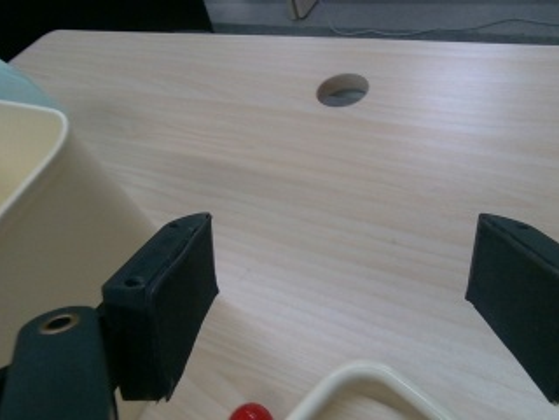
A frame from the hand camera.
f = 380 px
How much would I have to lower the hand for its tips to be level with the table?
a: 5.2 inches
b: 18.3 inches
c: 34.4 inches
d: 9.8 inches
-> a
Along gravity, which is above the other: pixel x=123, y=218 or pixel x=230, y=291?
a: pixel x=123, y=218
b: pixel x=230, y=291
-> a
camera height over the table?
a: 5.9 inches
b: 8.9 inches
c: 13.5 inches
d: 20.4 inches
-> b
